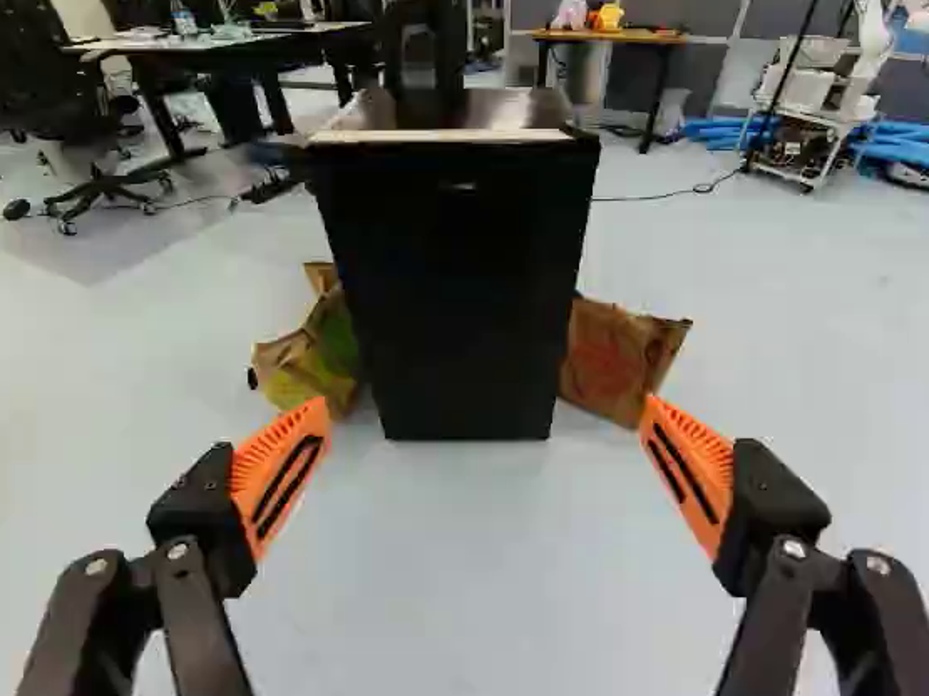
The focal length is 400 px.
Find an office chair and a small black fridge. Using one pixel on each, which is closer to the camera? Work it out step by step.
Office chair: at (427, 2), depth ~ 96.3 cm
Small black fridge: at (457, 293), depth ~ 77.6 cm
Compare the depths: 77.6 < 96.3
Answer: small black fridge
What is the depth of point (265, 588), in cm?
84.3
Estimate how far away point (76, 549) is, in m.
0.89
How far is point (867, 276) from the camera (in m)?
1.69
